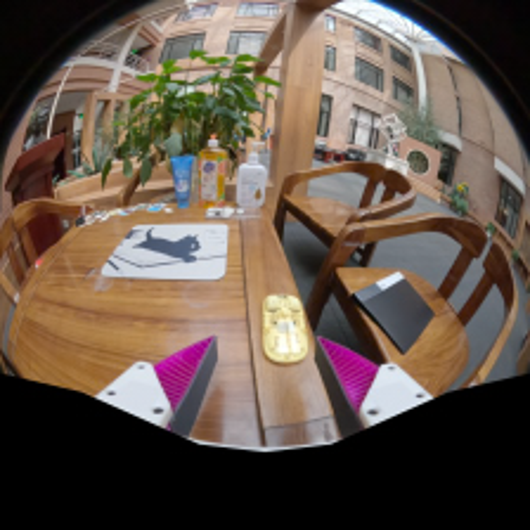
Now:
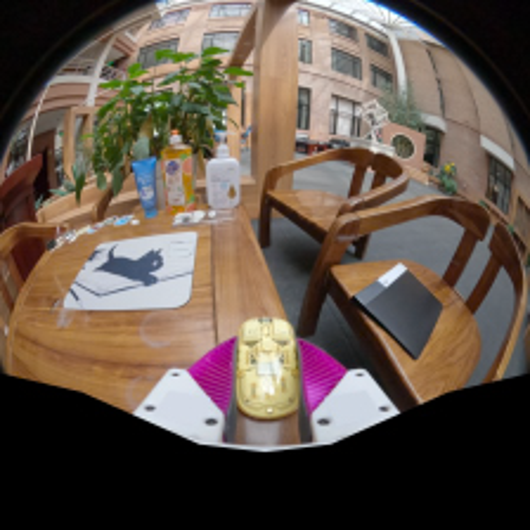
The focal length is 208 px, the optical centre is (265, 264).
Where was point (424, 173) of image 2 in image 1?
[437, 191]
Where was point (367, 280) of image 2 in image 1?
[367, 282]
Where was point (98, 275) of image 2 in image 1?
[137, 251]
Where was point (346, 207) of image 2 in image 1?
[355, 216]
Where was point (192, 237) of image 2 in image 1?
[224, 229]
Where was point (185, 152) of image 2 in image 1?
[221, 155]
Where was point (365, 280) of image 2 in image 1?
[365, 282]
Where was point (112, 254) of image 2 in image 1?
[150, 235]
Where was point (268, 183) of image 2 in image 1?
[285, 188]
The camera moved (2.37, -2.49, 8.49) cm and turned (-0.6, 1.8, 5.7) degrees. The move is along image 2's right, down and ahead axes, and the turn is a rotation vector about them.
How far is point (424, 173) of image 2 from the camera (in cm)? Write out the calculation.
Same point in image 1: (437, 191)
Lens distortion: too large to triangulate
Depth ≈ 496.7 cm
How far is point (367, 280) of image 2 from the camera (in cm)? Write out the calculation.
Same point in image 1: (367, 282)
Lens distortion: too large to triangulate
Depth ≈ 56.0 cm
